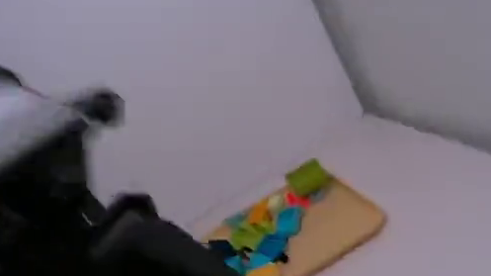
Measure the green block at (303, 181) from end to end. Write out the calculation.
Real size ~ 6.1 cm
Endpoints: (292, 188), (323, 169)
Size in the image = sqrt((323 - 292)**2 + (188 - 169)**2) = 36 px
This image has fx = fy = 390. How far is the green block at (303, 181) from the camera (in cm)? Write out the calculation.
Distance = focal length * real size / size in the image = 390 * 6.1 / 36 = 66.1 cm
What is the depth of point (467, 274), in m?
0.381
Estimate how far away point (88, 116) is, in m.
0.119
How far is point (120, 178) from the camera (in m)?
0.816
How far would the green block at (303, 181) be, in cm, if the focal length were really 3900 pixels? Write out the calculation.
Distance = focal length * real size / size in the image = 3900 * 6.1 / 36 = 660.8 cm
